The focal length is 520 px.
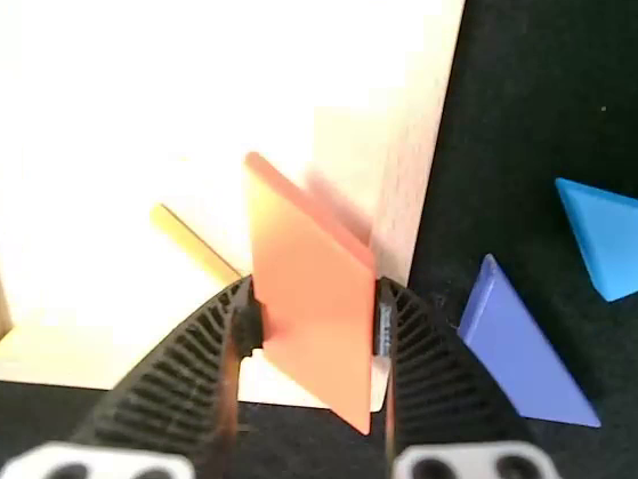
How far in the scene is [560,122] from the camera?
0.117 metres

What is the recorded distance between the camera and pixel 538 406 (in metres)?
0.152

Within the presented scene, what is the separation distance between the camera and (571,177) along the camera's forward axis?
0.123 meters

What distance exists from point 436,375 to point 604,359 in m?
0.083

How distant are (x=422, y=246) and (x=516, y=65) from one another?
0.049 metres

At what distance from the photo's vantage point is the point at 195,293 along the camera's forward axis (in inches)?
5.68

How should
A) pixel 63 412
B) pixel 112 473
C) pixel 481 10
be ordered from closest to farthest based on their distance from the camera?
pixel 112 473, pixel 481 10, pixel 63 412

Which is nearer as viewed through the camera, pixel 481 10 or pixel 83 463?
pixel 83 463

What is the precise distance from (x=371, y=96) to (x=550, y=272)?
0.068m

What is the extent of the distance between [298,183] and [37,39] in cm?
6.6

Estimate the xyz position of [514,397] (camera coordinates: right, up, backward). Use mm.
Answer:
(56, -45, -151)

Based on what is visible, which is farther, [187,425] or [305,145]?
[305,145]

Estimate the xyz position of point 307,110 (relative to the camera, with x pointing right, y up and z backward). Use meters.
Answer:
(-0.003, 0.029, -0.117)

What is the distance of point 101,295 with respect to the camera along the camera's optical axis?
0.147 metres

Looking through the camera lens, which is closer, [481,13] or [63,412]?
[481,13]

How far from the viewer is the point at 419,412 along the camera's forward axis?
88 millimetres

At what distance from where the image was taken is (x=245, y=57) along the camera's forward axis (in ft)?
0.370

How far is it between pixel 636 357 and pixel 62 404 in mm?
177

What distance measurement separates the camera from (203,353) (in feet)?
0.330

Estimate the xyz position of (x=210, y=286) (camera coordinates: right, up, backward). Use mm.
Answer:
(-30, -13, -143)

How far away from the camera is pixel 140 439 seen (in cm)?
8.3

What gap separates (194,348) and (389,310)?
0.140 feet

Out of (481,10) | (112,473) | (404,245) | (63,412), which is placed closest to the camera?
(112,473)
